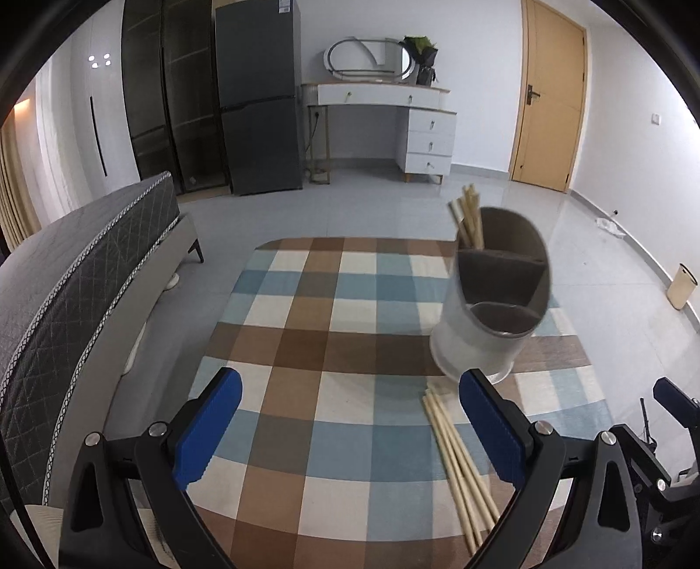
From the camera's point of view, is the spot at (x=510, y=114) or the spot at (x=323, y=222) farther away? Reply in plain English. As for the spot at (x=323, y=222) and the spot at (x=510, y=114), the farther away is the spot at (x=510, y=114).
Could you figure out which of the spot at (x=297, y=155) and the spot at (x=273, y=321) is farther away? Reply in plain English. Of the two, the spot at (x=297, y=155) and the spot at (x=273, y=321), the farther is the spot at (x=297, y=155).
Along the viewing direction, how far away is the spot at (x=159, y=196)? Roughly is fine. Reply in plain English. Looking through the camera, the spot at (x=159, y=196) is about 0.7 m away.
